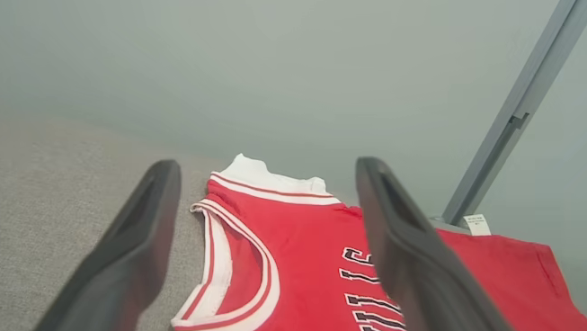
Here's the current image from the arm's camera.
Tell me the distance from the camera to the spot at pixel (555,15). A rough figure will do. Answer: 79 centimetres
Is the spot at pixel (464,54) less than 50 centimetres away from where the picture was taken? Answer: no
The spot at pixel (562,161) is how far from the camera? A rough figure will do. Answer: 92 centimetres
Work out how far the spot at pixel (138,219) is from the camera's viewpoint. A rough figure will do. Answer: 9 centimetres
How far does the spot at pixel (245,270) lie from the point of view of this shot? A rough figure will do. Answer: 36 centimetres
